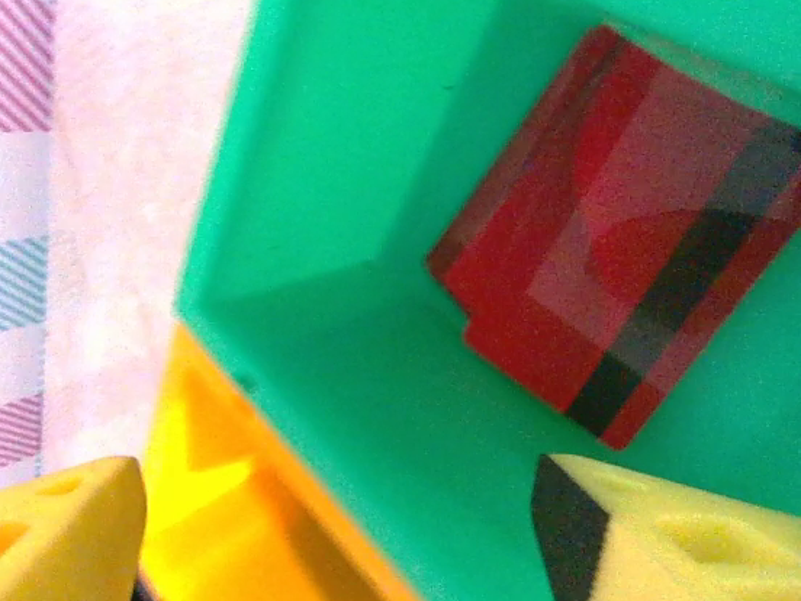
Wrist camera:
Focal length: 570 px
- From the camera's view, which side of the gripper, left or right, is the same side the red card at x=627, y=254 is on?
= right
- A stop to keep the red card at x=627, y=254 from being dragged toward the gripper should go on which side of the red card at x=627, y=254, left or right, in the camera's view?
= left
